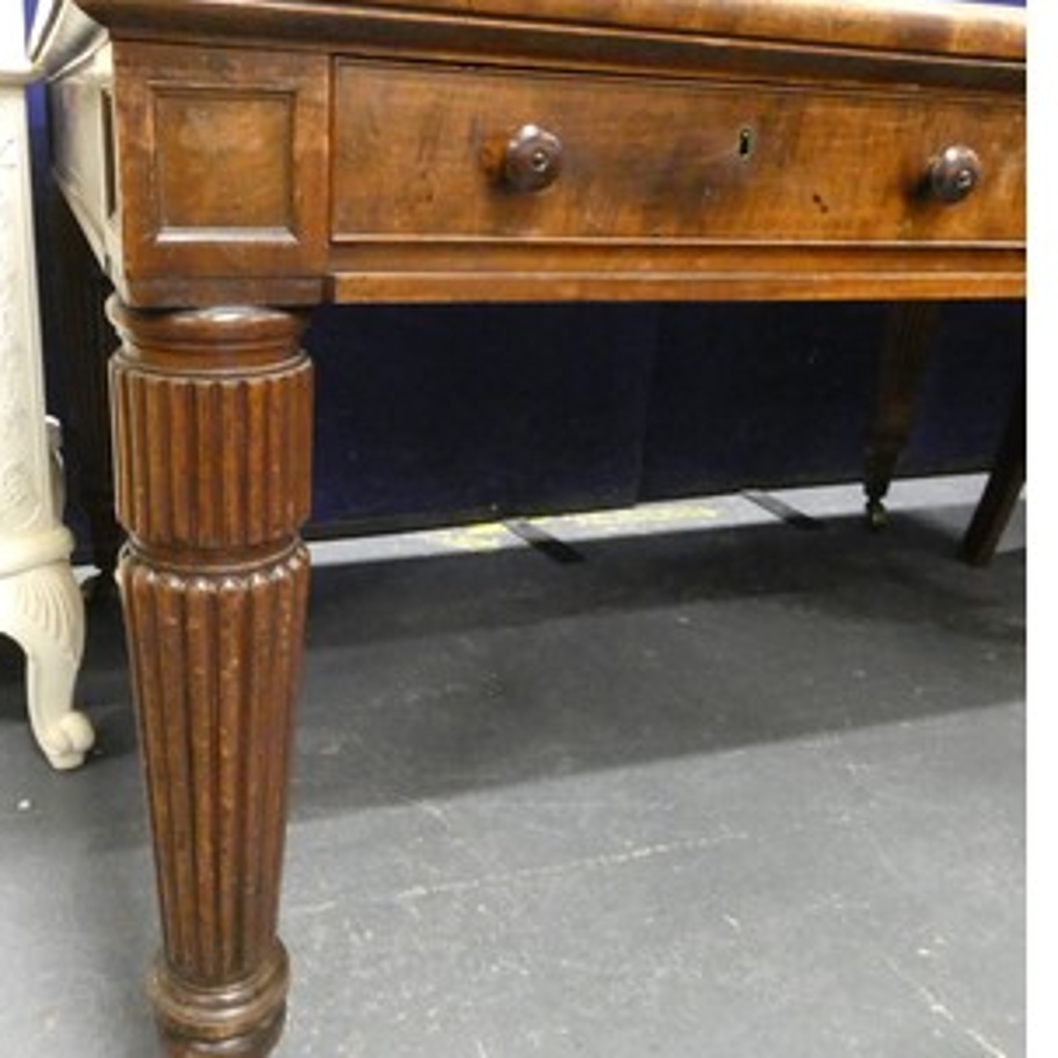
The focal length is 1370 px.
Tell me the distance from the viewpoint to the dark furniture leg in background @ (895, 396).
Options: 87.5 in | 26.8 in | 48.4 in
87.5 in

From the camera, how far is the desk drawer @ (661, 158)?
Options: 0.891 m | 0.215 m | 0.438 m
0.891 m

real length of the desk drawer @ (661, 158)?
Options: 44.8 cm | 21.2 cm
44.8 cm

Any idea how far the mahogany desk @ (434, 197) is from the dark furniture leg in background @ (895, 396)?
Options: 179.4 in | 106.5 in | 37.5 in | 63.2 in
63.2 in

